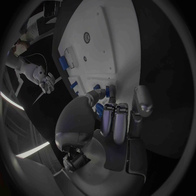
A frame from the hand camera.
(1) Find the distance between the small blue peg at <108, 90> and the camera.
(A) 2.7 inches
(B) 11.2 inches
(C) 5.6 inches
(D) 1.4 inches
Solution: (C)
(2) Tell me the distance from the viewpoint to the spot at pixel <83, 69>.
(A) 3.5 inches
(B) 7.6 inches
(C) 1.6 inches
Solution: (B)
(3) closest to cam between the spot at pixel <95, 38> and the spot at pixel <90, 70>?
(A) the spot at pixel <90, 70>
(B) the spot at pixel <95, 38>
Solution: (B)
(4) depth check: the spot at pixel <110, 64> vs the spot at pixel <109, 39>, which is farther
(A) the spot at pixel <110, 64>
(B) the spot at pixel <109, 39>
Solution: (A)
